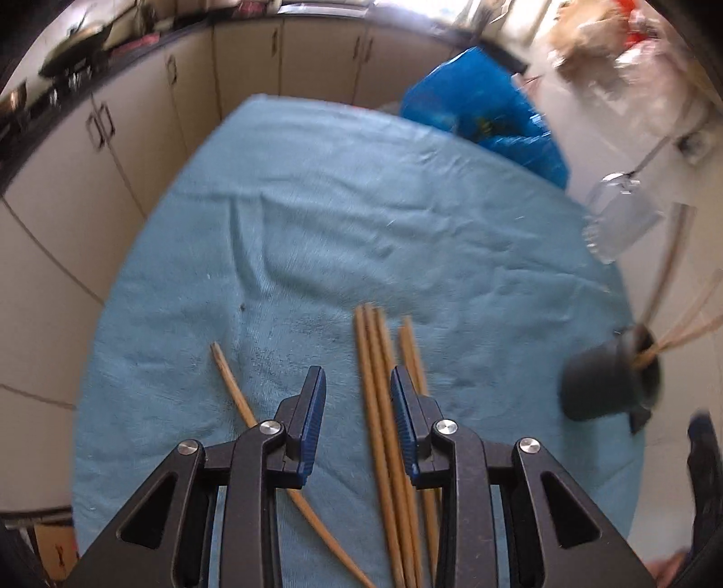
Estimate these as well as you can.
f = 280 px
the blue cloth located at <316, 216> camera range: 25 cm
the point at <455, 410> camera range: 20 cm
the point at <152, 358> camera range: 17 cm
